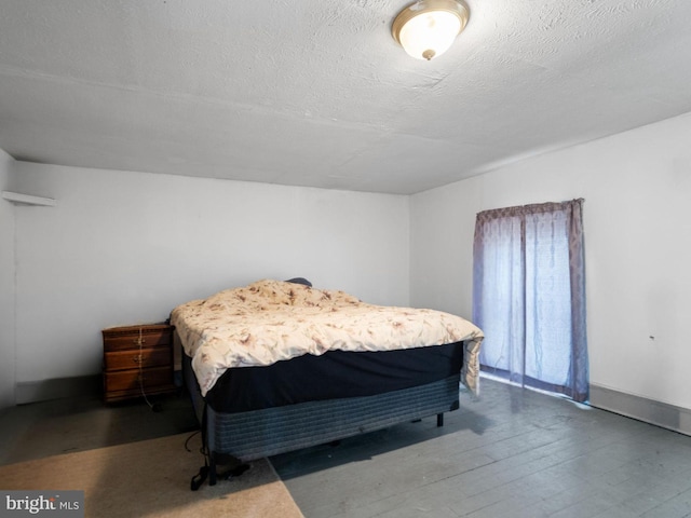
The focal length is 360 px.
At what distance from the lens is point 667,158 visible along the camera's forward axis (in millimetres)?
2611

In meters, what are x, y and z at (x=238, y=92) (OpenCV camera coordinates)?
(-0.62, -0.96, 2.10)

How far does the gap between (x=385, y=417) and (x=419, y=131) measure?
2.07 meters

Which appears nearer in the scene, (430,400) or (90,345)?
(430,400)

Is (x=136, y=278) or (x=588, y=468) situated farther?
(x=136, y=278)

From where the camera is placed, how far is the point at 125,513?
68.5 inches

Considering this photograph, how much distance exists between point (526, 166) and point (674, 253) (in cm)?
146

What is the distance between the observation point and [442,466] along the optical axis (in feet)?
7.07

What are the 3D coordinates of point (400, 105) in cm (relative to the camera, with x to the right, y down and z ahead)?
(35, -98, 231)

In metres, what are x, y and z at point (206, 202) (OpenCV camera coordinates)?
(-1.57, -0.64, 4.10)

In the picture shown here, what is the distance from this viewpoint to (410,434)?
258 cm

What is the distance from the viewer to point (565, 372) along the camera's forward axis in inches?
126

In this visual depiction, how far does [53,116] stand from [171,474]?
2.37 metres

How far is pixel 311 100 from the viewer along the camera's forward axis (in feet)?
7.33

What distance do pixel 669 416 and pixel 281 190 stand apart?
4.14 m

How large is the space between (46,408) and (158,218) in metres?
1.96

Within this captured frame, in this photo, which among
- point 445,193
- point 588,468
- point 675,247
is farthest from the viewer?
point 445,193

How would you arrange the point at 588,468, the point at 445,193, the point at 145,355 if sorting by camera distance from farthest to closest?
1. the point at 445,193
2. the point at 145,355
3. the point at 588,468

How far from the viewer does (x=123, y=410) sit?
10.1 ft

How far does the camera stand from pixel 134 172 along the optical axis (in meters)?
3.79

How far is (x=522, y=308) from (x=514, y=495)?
2034 mm

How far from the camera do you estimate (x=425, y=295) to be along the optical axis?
4.99 meters
